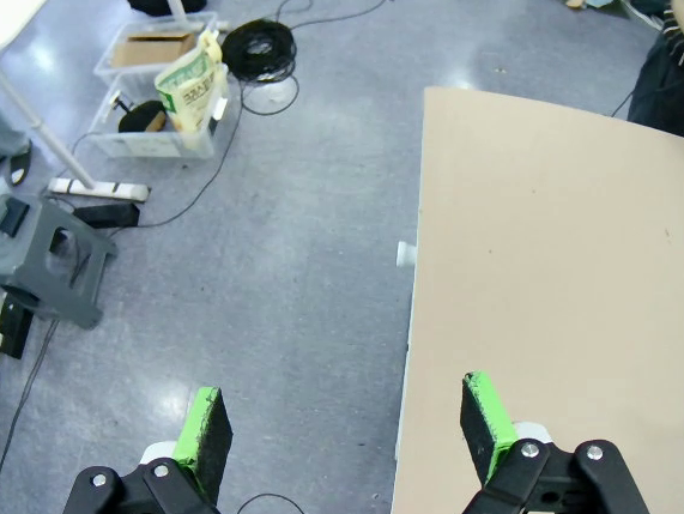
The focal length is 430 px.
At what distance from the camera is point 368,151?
164.1cm

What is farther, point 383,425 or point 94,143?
point 94,143

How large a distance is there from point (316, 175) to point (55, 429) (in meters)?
1.45

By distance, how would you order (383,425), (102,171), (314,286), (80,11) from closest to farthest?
(383,425) → (314,286) → (102,171) → (80,11)

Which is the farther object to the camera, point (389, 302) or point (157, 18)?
point (157, 18)

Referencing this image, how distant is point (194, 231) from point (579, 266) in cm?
142.7

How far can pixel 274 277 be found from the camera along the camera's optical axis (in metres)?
1.49

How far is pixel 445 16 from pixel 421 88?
0.56m

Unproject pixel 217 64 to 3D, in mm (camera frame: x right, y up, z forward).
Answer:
(-503, 774, 1580)

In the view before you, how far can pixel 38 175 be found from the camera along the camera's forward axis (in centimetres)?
181.0

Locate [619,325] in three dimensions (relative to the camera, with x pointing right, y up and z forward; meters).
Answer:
(0.297, -0.072, 0.395)

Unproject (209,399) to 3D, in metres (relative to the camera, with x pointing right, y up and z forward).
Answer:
(-0.041, -0.043, 0.123)

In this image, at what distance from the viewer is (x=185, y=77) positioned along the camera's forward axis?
4.800 feet

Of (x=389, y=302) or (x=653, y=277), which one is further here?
(x=389, y=302)

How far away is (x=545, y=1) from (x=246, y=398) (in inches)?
98.60

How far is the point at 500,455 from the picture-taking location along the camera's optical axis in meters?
0.10

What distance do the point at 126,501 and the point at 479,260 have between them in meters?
0.40

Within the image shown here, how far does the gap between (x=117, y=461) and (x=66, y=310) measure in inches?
22.45

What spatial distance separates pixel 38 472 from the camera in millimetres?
1290

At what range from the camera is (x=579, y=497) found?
83 mm

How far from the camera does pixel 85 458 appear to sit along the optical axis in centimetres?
130.8

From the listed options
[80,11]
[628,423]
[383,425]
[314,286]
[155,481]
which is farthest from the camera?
[80,11]

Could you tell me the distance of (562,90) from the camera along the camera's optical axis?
1.71 metres
